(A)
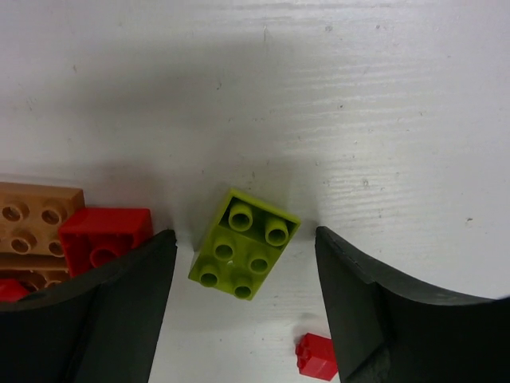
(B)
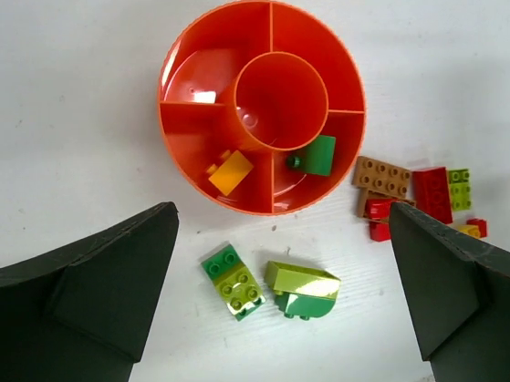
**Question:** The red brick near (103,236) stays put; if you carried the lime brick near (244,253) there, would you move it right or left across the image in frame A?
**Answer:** Left.

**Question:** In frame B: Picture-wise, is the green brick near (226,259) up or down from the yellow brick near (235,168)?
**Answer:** Down.

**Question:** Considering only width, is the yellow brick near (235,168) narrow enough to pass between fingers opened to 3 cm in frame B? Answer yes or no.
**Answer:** Yes.

